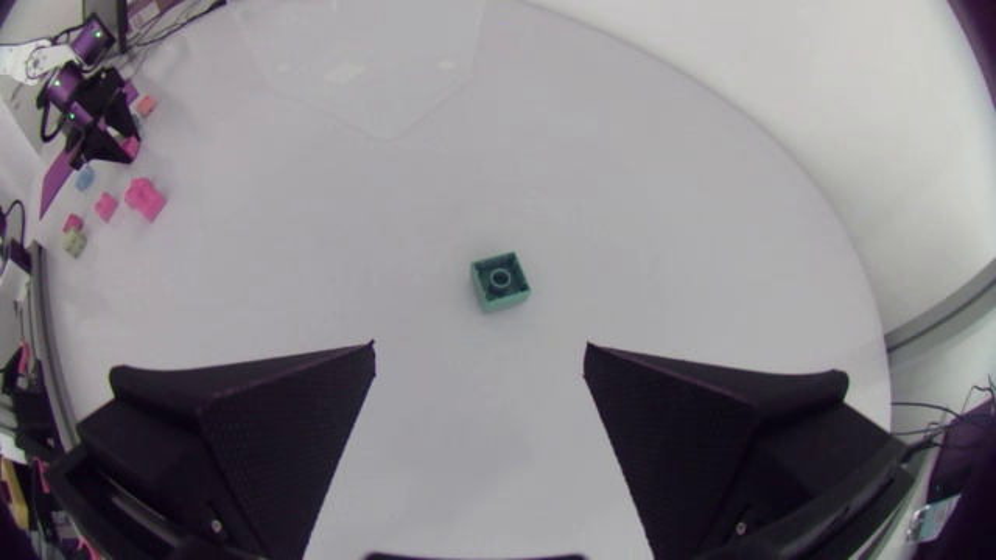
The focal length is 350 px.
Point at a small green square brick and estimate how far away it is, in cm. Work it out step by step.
Location: (503, 293)
Edges: (491, 257), (508, 307)
Span in pixels = √((508 − 491)² + (307 − 257)²) = 53 px
Physical span ≈ 3.6 cm
Depth = focal length × physical span ÷ span in pixels = 350 × 3.6 ÷ 53 = 23.8 cm
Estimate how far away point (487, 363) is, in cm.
22.9
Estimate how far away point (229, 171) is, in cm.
28.9
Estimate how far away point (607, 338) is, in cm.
24.1
